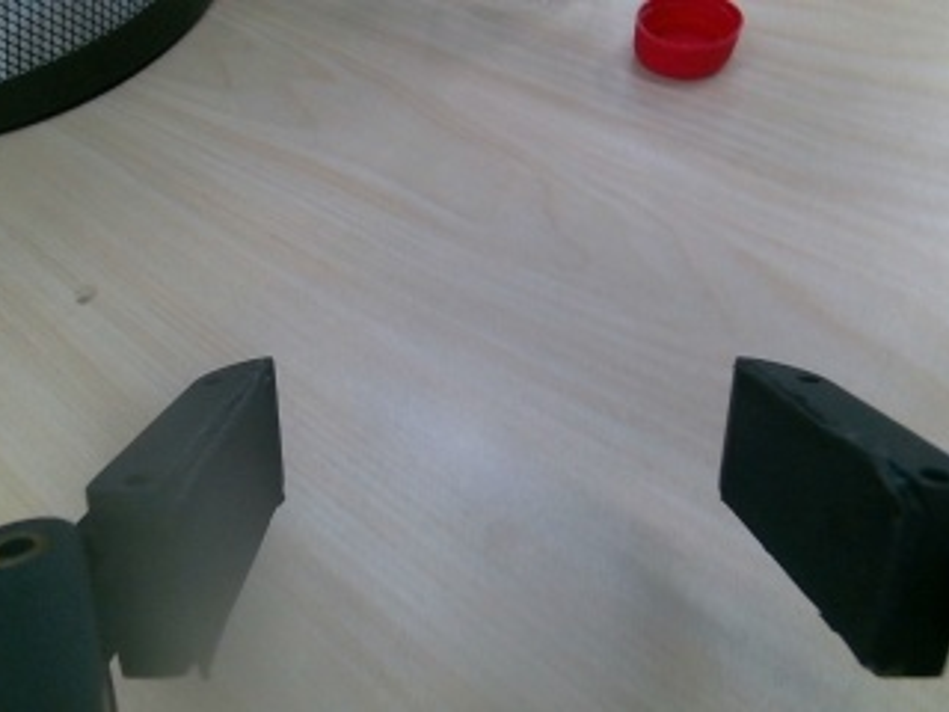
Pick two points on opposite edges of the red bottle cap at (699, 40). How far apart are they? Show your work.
True span ≈ 3.0 cm
Endpoints: (636, 40), (736, 40)
Apparent span = 736 − 636 = 100 px
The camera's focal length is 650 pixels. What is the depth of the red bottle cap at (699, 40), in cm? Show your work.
Depth = focal length × true span / apparent span = 650 × 3.0 / 100 = 19.5 cm
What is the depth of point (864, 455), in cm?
7.1
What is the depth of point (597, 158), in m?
0.191
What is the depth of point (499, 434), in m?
0.146
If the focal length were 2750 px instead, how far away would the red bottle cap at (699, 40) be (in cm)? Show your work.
Depth = focal length × true span / apparent span = 2750 × 3.0 / 100 = 82.5 cm
